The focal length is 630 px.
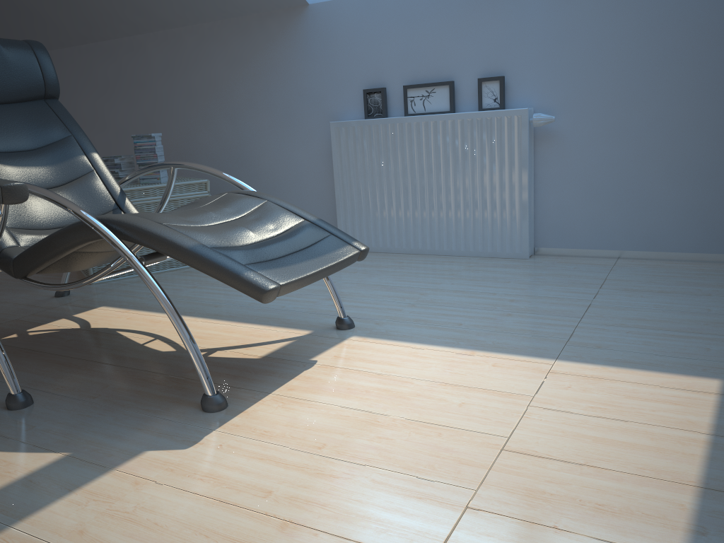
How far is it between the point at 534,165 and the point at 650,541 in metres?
2.53

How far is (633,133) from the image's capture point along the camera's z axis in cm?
313

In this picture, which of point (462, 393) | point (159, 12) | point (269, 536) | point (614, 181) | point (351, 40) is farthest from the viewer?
point (159, 12)

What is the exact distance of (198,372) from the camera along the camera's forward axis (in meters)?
1.80

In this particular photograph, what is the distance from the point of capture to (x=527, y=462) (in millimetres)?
1427

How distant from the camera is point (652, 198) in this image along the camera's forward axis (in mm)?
3157

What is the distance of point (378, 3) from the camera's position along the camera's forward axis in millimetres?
3608

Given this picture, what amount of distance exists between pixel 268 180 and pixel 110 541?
10.6 feet

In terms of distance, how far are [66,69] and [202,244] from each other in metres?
3.92

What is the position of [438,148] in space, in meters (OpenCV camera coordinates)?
(0.43, -0.69, 3.51)

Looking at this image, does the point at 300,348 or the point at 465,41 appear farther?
the point at 465,41

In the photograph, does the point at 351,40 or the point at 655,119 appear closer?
the point at 655,119

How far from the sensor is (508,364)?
199 cm

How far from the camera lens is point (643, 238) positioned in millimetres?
3222

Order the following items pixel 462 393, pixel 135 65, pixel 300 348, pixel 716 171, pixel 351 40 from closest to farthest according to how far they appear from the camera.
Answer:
pixel 462 393 → pixel 300 348 → pixel 716 171 → pixel 351 40 → pixel 135 65

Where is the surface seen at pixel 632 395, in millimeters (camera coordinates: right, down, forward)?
(743, 341, 1724)

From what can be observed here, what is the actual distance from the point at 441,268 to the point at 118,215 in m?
1.83

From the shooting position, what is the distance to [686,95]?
2984 mm

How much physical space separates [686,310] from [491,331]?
0.77 metres

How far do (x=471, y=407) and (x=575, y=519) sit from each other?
20.6 inches

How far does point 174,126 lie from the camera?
4.56m

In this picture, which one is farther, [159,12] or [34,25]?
[34,25]

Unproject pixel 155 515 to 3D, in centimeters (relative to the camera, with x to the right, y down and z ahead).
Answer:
(-43, 51, 132)
